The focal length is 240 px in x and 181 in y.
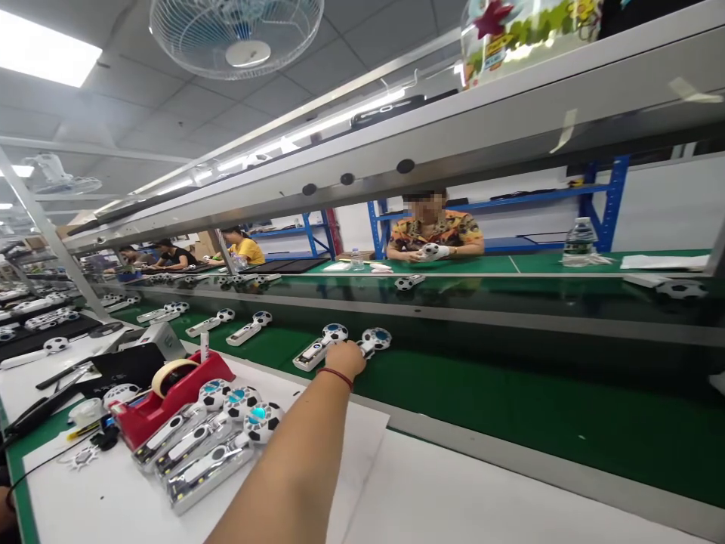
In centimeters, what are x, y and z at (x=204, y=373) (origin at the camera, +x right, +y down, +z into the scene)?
(-30.6, 26.7, 40.6)

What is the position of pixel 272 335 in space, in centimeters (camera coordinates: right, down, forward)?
(-27.5, 26.1, 69.5)

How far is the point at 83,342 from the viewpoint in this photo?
0.673 meters

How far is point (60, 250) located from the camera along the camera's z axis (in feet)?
2.550

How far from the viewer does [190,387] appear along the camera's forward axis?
374 millimetres

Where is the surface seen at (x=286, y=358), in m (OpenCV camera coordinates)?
(-0.183, 0.285, 0.557)

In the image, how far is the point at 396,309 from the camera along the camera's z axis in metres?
0.803

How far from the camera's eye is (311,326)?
0.766 metres

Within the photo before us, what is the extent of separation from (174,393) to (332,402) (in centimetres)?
30.8

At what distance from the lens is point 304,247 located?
510.3cm

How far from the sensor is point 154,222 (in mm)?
444

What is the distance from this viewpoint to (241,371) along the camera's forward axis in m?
0.503

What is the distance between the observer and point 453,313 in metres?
0.773
